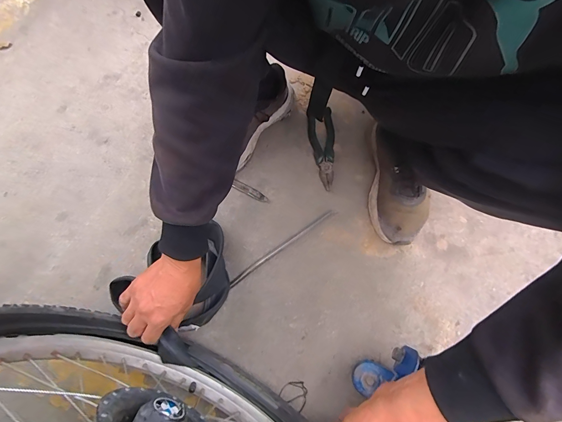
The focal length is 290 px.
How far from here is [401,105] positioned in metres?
0.412

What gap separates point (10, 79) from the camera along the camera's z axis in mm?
688

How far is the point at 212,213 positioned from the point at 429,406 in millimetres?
312

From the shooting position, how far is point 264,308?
570 mm

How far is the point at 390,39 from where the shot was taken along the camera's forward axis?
0.300 meters

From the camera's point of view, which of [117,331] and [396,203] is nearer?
[117,331]

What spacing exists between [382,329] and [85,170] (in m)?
0.704

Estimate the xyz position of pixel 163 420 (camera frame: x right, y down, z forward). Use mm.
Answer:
(-107, 190, 269)

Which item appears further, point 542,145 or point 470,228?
point 470,228

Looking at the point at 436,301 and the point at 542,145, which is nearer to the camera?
the point at 542,145

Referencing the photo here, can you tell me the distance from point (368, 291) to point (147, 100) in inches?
25.98

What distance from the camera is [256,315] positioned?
22.25 inches

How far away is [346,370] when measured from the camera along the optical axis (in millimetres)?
543

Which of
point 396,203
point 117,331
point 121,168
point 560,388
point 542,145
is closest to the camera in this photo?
point 560,388

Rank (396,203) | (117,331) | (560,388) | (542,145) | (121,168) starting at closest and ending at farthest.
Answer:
(560,388) → (542,145) → (117,331) → (396,203) → (121,168)

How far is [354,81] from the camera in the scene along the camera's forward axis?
42.0cm

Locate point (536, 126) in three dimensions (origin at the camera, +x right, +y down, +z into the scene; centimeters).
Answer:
(24.0, -8.0, 28.3)

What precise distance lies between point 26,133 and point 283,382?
0.777 m

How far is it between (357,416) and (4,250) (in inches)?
27.57

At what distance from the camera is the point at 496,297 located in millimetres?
579

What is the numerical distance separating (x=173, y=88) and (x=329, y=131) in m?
0.431

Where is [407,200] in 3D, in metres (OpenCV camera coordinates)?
(0.238, -0.021, 0.566)

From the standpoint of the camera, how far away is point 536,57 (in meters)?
0.215
